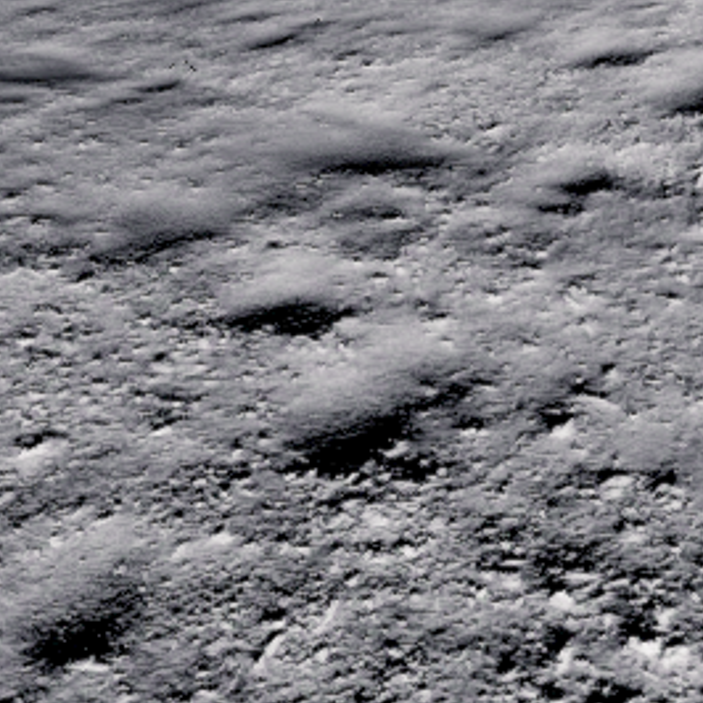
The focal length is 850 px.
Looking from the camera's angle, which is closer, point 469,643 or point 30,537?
point 469,643

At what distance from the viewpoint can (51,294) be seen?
4.74 meters

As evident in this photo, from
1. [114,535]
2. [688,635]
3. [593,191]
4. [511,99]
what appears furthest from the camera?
[511,99]

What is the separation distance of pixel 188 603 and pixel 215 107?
5079mm

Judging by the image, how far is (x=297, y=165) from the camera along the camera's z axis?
6.03 metres

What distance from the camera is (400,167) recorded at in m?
5.91

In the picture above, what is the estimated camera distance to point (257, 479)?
3586 millimetres

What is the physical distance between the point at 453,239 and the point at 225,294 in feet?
4.65

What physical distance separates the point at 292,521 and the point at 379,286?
1737 millimetres

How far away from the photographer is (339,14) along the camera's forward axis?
8.81 m

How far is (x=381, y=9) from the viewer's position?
8.75 m

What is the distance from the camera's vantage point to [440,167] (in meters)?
5.88

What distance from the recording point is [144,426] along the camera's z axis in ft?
12.7

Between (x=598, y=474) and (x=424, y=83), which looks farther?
(x=424, y=83)

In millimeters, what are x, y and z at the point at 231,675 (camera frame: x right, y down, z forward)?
(-413, 1075, 2872)

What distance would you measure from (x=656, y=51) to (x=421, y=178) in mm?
2679

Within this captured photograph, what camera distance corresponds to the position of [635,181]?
18.2 feet

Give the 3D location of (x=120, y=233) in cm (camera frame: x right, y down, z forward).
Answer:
(-149, -76, 528)

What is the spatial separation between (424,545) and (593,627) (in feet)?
2.13

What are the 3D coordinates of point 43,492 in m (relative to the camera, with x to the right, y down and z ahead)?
(-1.33, 0.60, 3.58)

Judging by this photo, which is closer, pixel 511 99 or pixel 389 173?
pixel 389 173

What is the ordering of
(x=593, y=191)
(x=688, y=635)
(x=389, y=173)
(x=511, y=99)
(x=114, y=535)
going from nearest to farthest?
(x=688, y=635) < (x=114, y=535) < (x=593, y=191) < (x=389, y=173) < (x=511, y=99)

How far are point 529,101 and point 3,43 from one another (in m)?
6.33
